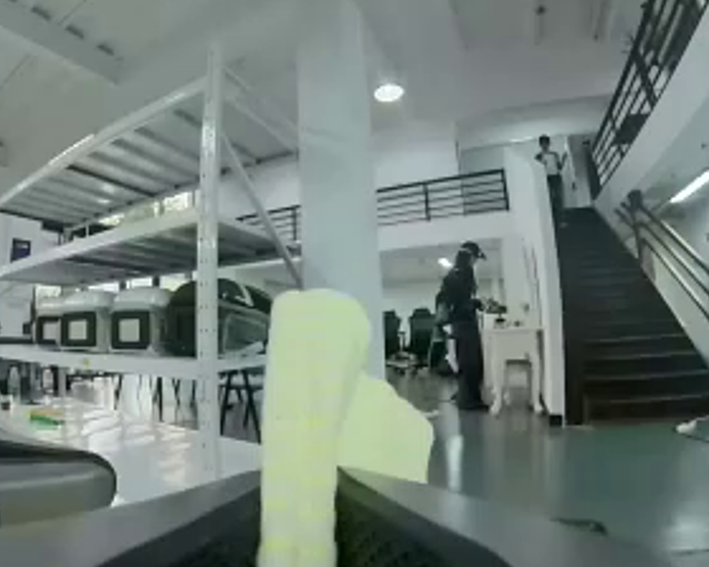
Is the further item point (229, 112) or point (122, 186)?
point (122, 186)

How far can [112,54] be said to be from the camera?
198.0 cm

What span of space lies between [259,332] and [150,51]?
2.052 meters

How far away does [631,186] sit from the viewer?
4.185 meters

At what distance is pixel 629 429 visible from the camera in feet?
7.918

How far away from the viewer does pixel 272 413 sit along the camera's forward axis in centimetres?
9.5

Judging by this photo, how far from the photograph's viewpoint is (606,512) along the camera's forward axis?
1.540 m

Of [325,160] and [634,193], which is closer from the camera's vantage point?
[325,160]

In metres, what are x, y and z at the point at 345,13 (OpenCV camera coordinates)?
(-0.021, -1.216, 1.521)

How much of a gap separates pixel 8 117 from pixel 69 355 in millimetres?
2766

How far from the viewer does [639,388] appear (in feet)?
8.971

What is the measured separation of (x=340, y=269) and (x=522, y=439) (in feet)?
7.188

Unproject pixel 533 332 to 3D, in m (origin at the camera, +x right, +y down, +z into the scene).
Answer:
(1.612, 0.439, 3.302)

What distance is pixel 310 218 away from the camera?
4.488 feet

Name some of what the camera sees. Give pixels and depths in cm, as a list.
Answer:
- cloth [297, 512]: 8.1 cm

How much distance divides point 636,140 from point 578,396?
307.9 cm

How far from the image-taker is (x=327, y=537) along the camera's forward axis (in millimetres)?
86

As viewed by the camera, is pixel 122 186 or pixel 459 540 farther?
pixel 122 186
